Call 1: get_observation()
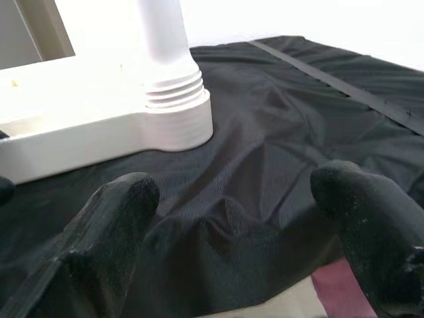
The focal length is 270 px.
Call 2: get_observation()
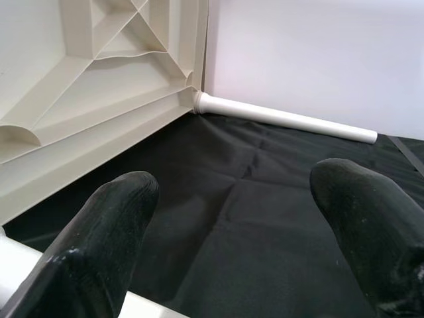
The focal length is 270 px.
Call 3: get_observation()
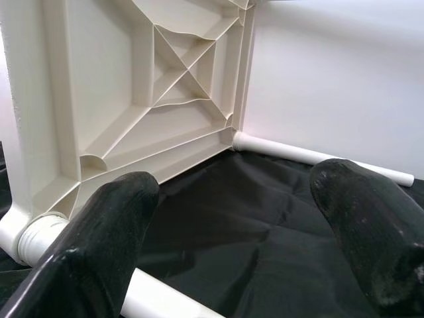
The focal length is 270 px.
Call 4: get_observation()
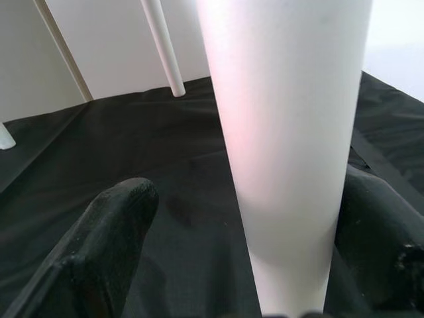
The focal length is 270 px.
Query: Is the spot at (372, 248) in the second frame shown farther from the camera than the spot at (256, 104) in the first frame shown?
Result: No.
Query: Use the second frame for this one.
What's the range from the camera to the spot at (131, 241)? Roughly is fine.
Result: 3 in.
